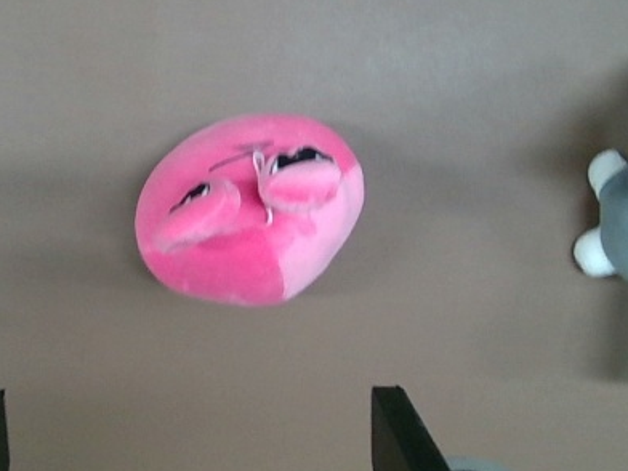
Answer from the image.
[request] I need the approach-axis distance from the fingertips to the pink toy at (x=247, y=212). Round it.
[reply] 10 inches
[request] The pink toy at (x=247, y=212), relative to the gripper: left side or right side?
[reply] right
